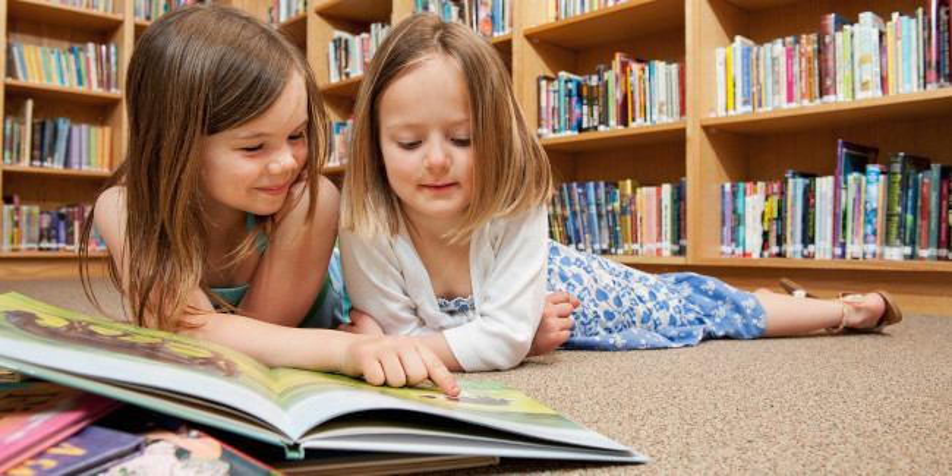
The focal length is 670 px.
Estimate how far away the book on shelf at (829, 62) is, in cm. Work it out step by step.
Edges: (838, 14), (822, 100)
True size ~ 24.3 cm
Apparent size = sqrt((838 - 822)**2 + (100 - 14)**2) = 87 px
Distance from the camera = focal length * true size / apparent size = 670 * 24.3 / 87 = 187.1 cm
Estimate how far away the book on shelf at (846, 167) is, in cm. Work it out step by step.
Edges: (858, 144), (836, 256)
True size ~ 31.6 cm
Apparent size = sqrt((858 - 836)**2 + (256 - 144)**2) = 114 px
Distance from the camera = focal length * true size / apparent size = 670 * 31.6 / 114 = 185.7 cm
